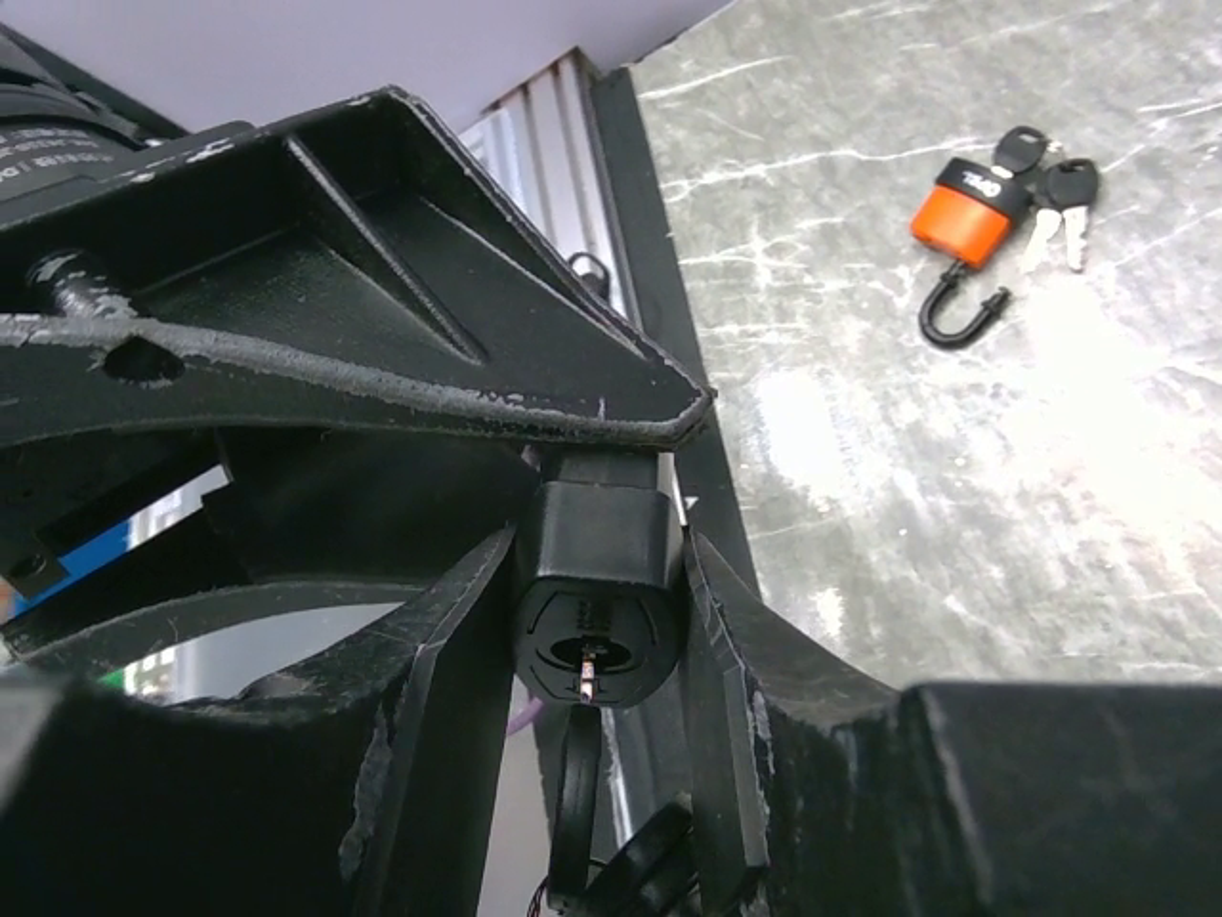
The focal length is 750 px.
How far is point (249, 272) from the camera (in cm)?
12.0
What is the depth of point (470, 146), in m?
0.612
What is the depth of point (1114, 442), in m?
0.340
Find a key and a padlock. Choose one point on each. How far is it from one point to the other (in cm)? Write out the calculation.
Key: at (1072, 182), depth ~ 36.3 cm
Padlock: at (974, 205), depth ~ 37.4 cm
Offset in the image plane ~ 4.4 cm
Depth offset = 37.4 - 36.3 = 1.1 cm
Straight-line distance = sqrt(offset in the image plane**2 + depth offset**2) = sqrt(4.4**2 + 1.1**2) = 4.5 cm
